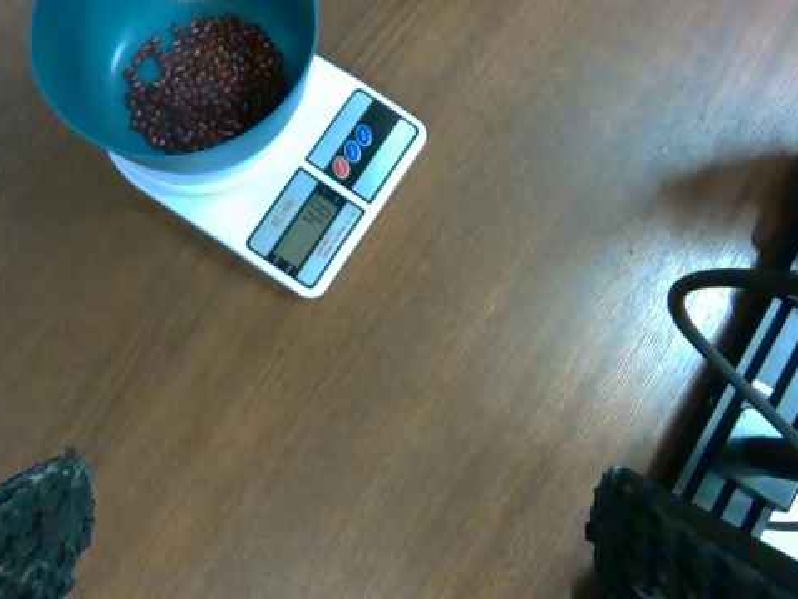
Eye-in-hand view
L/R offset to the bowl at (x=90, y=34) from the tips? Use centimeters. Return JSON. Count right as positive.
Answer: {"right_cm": -17.1}
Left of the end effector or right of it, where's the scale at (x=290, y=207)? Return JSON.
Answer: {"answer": "left"}
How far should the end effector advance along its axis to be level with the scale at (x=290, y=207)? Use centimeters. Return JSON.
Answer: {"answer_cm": 29.6}
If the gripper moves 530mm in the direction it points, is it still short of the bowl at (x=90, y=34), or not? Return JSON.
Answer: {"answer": false}
